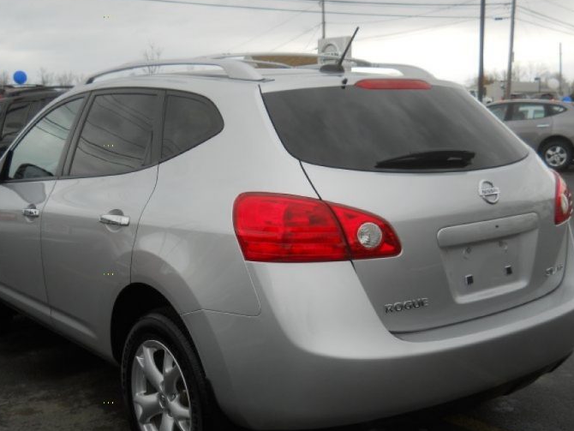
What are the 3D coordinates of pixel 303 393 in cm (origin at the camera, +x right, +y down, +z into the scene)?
(6, 61, 252)

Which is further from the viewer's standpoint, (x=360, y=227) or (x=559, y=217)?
(x=559, y=217)

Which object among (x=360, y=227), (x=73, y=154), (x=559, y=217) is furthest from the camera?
(x=73, y=154)

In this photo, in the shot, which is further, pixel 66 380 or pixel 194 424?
pixel 66 380

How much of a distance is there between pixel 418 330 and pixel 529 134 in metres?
17.7

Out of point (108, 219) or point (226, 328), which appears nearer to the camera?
point (226, 328)

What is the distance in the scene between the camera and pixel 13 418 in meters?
3.85

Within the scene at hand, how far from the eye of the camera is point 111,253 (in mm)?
3280

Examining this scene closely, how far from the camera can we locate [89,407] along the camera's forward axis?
3991mm

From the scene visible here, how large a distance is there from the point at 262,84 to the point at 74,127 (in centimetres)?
140

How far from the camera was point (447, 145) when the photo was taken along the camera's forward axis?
9.98 feet

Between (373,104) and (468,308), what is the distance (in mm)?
899

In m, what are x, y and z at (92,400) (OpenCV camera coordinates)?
(-1.07, 1.02, 4.08)

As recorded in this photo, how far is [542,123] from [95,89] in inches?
668

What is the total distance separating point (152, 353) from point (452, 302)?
49.6 inches

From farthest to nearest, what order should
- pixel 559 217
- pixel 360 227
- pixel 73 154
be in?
pixel 73 154, pixel 559 217, pixel 360 227

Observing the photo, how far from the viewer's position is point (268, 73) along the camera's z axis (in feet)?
11.1

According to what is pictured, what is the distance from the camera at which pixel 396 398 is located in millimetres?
2572

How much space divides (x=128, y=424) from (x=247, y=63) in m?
1.83

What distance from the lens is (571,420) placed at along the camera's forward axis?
3722mm

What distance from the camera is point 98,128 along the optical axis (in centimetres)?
382

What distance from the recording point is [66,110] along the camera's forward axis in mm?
4196

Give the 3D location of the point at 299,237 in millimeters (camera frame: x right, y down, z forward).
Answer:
(43, 78, 2598)
